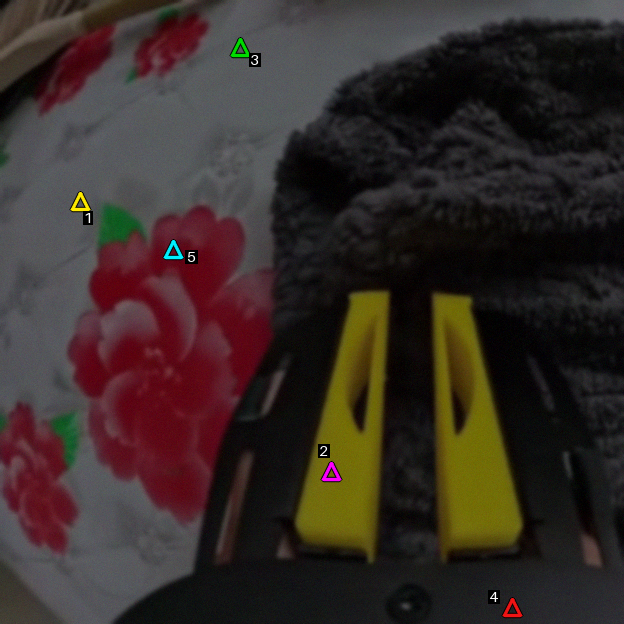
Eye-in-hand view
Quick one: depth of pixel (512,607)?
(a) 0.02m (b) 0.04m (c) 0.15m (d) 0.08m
(b)
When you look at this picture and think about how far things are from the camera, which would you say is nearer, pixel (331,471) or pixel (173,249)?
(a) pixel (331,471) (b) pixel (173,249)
(a)
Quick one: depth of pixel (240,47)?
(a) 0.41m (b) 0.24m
(b)
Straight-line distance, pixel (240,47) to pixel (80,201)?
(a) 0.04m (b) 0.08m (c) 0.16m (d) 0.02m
(c)
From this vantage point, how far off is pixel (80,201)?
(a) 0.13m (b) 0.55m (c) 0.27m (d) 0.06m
(c)
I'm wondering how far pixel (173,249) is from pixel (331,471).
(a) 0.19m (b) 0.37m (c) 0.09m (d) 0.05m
(a)
